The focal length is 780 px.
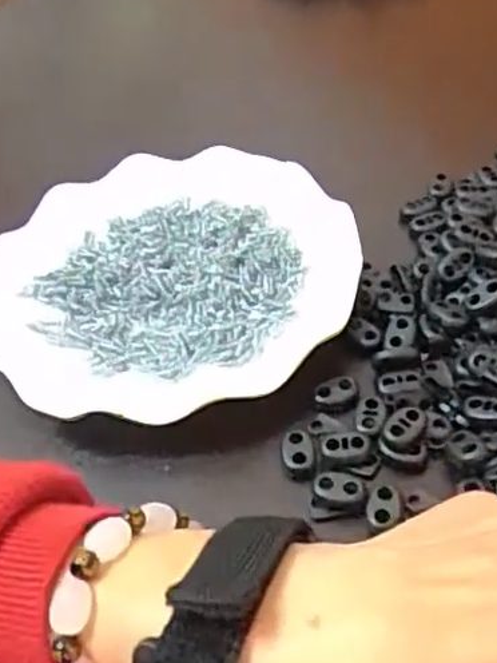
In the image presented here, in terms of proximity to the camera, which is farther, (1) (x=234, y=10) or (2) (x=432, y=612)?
(1) (x=234, y=10)

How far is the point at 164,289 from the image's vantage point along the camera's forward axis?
1.263 feet

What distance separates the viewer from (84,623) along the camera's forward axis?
204mm

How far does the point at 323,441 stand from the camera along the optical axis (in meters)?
0.319

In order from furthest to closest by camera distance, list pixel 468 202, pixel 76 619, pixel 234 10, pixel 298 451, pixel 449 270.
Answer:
1. pixel 234 10
2. pixel 468 202
3. pixel 449 270
4. pixel 298 451
5. pixel 76 619

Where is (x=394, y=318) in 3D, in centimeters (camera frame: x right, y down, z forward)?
(6.9, -0.6, 35.9)

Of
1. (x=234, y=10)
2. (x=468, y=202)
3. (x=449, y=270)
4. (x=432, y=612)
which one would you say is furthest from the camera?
(x=234, y=10)

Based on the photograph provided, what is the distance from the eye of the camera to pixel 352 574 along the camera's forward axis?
19.3 centimetres

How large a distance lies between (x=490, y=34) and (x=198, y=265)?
489mm

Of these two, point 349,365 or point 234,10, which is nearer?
point 349,365

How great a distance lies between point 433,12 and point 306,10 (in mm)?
117

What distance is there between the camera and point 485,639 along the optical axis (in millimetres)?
178

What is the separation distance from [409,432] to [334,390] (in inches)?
1.61

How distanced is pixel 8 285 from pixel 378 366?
18.6 centimetres

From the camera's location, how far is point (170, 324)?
1.228 ft

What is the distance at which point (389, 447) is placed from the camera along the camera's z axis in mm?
312

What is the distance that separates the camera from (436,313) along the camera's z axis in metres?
0.356

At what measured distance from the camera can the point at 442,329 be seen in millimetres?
351

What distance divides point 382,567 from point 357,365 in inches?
6.28

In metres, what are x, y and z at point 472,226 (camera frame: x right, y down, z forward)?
(0.113, -0.053, 0.384)

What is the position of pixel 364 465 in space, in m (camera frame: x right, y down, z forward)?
(0.048, 0.055, 0.313)

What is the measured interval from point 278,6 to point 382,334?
44.6 cm
